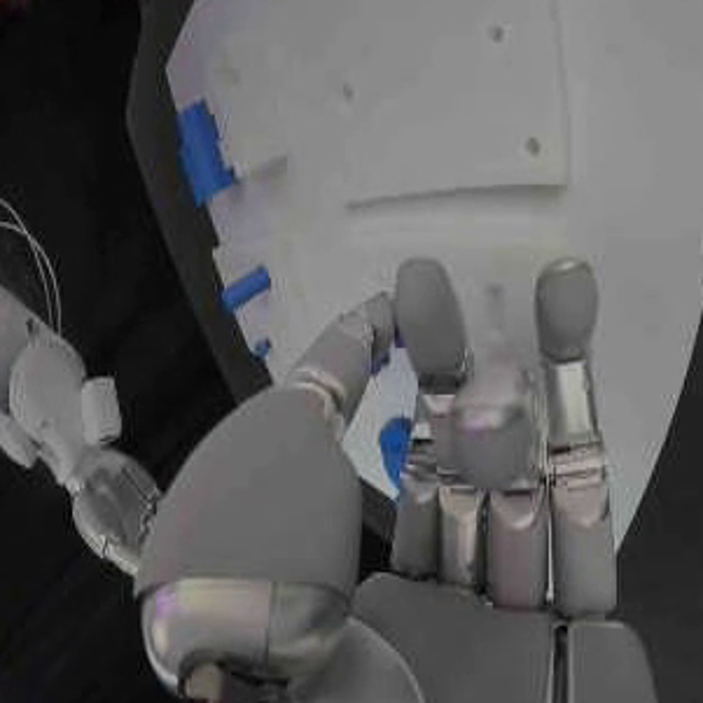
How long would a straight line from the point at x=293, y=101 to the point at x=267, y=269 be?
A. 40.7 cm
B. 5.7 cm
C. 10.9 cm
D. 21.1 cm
C. 10.9 cm

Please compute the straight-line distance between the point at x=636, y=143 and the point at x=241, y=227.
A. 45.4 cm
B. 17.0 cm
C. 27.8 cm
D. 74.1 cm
C. 27.8 cm

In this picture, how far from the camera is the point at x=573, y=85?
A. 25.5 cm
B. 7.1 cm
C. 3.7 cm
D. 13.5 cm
B. 7.1 cm

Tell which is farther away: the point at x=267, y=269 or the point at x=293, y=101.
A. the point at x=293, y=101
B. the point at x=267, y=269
B. the point at x=267, y=269

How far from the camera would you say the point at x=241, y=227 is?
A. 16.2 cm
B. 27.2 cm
B. 27.2 cm

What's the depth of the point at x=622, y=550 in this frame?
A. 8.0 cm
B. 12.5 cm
B. 12.5 cm

